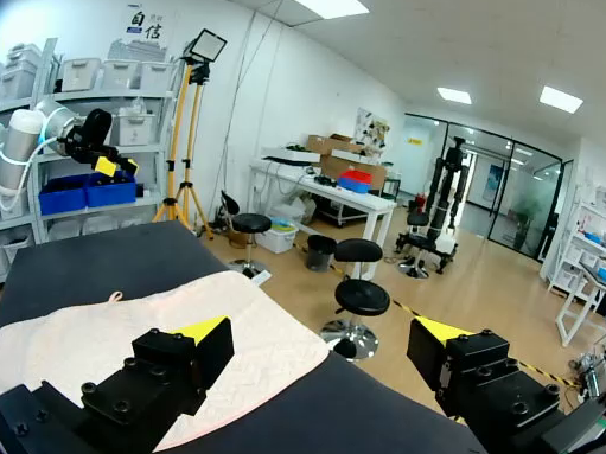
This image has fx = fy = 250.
- What's the camera's distance to the point at <247, 236>?
- around 231 centimetres
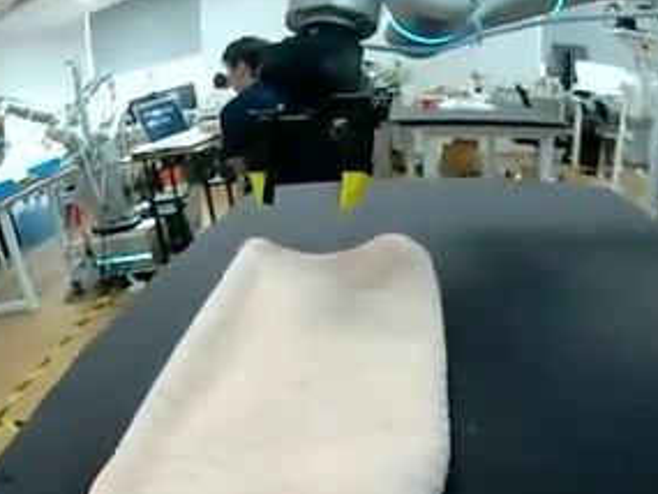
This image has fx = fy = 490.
- What's the camera's distance to the point at <612, 95>?
- around 343 centimetres
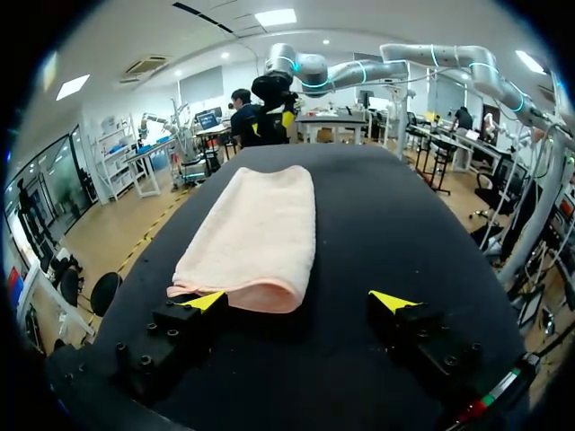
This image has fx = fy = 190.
- What's the camera's distance to the point at <233, 233>?
- around 30 centimetres
